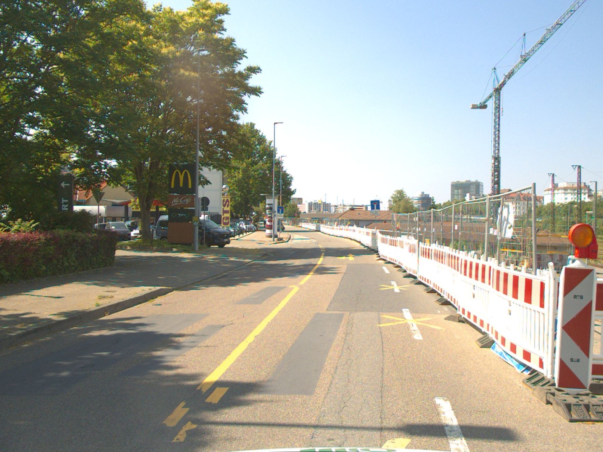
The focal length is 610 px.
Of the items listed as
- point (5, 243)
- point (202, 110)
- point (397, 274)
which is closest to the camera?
point (5, 243)

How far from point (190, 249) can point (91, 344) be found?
24266 mm

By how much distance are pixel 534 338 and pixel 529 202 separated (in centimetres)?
188

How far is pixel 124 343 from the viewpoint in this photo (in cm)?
823

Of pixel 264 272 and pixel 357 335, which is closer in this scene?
pixel 357 335

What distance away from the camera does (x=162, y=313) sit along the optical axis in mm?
11033

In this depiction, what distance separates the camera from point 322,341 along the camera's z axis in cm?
798

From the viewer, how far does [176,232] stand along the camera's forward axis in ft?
111

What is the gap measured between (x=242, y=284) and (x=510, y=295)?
1029 cm

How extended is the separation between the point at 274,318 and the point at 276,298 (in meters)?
2.99

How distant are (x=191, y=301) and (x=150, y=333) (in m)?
3.84

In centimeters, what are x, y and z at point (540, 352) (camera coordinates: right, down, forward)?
(234, 118, 590)

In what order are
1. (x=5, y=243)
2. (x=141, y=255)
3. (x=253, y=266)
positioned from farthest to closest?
(x=141, y=255) > (x=253, y=266) > (x=5, y=243)

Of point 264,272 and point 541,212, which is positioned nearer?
point 541,212

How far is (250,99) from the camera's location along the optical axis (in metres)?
38.5

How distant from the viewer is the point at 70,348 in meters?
7.85

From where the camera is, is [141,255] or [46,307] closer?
[46,307]

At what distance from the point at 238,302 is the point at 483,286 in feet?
17.8

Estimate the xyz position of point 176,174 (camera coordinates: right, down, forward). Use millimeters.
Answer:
(-6889, -2704, 33801)

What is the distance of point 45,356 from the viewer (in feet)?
24.0

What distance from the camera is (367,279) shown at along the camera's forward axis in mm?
17440

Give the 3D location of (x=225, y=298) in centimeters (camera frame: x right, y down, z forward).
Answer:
(-162, 149, 1311)

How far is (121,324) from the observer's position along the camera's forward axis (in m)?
9.85
